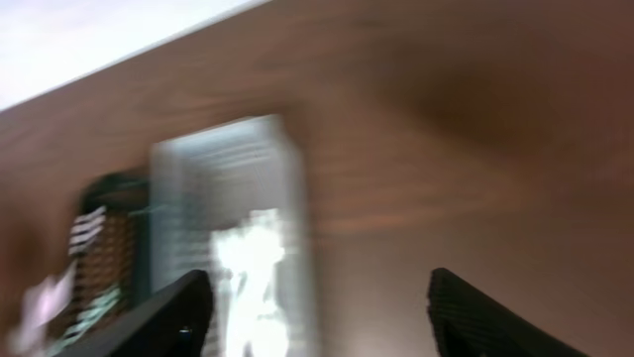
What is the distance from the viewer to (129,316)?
65mm

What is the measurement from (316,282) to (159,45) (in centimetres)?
42.1

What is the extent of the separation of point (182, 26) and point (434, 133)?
1.242 feet

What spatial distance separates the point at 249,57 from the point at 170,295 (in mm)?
411

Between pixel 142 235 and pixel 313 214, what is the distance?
9.50 inches

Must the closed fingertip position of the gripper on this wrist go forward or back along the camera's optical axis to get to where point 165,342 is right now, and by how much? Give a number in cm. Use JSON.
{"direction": "back", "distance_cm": 2.4}

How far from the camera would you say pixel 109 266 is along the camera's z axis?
0.44 m

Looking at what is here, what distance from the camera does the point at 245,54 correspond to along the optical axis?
438 mm

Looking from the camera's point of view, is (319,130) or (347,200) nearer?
(347,200)

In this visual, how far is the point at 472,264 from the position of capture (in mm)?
306

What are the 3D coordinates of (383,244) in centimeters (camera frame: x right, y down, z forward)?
(7.3, 7.0, 33.5)

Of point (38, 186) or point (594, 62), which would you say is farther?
point (38, 186)

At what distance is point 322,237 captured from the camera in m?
0.36

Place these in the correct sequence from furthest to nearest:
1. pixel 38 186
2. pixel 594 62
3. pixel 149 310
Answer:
pixel 38 186
pixel 594 62
pixel 149 310

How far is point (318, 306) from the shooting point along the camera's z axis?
343mm

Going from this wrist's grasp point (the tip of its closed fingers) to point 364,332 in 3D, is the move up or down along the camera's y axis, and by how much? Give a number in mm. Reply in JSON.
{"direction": "down", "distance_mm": 122}

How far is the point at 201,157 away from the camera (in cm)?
42.3

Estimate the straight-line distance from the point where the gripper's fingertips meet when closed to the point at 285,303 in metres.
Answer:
0.28

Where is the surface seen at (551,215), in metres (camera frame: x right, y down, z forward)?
(0.219, 0.035, 0.294)

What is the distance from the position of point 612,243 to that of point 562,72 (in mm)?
165

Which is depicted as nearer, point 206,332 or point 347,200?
point 206,332

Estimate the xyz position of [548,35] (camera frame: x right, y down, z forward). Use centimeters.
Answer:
(23.9, -14.5, 32.5)

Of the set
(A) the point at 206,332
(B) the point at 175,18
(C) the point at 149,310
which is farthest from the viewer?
(B) the point at 175,18

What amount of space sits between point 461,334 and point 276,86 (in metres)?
0.38

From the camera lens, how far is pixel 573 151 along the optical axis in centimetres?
29.8

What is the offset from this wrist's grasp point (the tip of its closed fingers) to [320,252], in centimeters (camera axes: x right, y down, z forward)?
(0.7, 4.7, 25.8)

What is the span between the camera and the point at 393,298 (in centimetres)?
32.1
